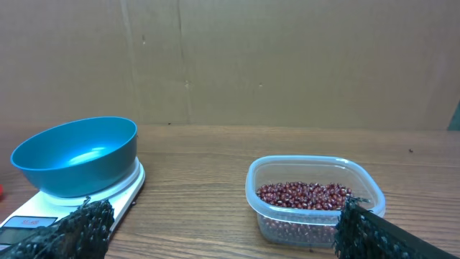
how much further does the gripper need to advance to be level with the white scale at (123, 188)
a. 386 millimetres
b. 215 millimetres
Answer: b
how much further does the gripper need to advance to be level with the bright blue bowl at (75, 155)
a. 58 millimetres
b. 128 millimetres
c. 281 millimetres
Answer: c
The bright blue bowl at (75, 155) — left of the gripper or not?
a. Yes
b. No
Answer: a
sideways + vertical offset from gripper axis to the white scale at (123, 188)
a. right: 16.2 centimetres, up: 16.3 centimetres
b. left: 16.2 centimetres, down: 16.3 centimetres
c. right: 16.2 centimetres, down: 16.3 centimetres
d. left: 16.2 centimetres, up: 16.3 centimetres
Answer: b
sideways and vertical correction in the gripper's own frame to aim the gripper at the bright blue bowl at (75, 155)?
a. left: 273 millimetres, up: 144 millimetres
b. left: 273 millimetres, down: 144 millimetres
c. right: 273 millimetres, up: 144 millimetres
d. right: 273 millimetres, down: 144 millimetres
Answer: b
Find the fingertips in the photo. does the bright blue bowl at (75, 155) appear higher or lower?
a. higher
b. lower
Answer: a
